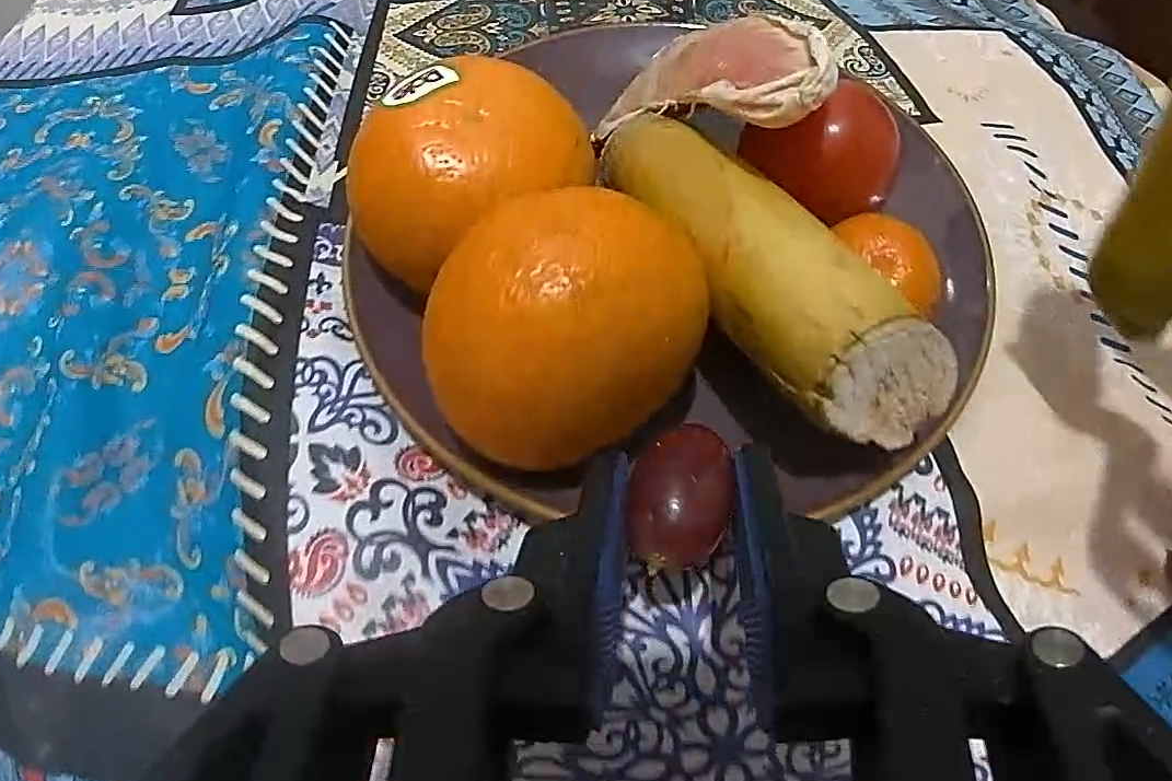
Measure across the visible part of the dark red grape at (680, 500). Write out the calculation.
Real span ~ 2.9 cm
Edge pixels: (680, 424), (680, 570)
Apparent span = 570 - 424 = 146 px
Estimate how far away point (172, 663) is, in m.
0.111
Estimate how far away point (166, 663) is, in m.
0.110
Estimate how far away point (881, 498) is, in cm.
15.8
